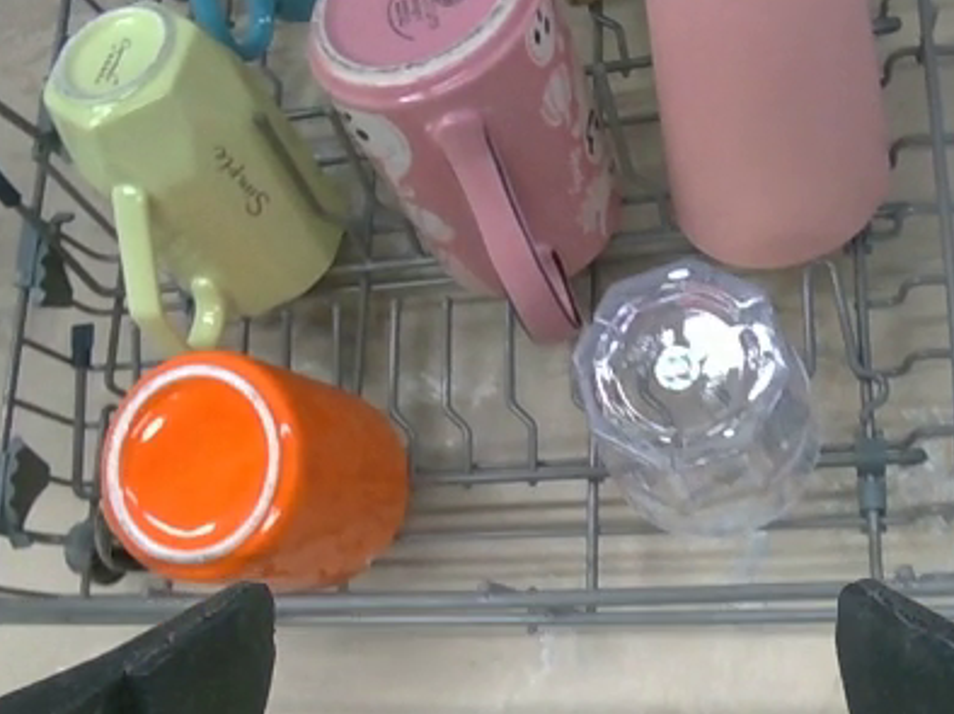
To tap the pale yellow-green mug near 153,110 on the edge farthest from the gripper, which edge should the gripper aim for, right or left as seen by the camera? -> Left
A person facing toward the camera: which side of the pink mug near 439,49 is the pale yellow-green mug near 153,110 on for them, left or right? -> Right
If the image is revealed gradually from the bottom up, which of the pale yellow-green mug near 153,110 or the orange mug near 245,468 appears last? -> The pale yellow-green mug
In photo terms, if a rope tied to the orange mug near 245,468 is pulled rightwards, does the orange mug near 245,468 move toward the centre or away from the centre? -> Toward the centre
